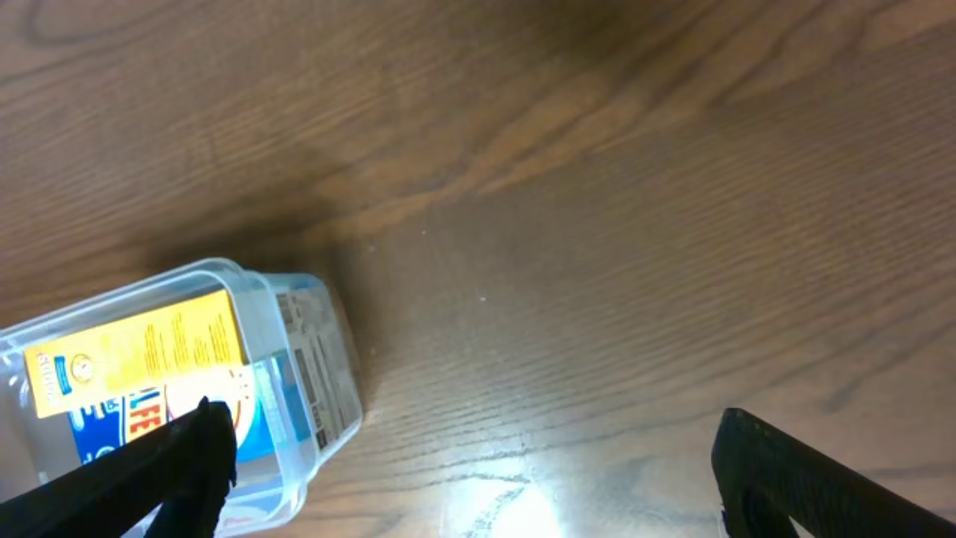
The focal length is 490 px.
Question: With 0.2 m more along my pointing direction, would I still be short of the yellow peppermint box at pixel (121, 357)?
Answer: No

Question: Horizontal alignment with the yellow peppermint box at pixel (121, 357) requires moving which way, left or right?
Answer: Left

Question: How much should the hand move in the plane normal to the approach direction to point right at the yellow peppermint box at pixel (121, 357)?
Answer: Left by 0.188 m / down by 0.079 m

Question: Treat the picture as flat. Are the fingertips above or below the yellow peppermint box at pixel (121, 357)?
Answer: Below

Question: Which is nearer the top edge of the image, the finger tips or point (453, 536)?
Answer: The finger tips

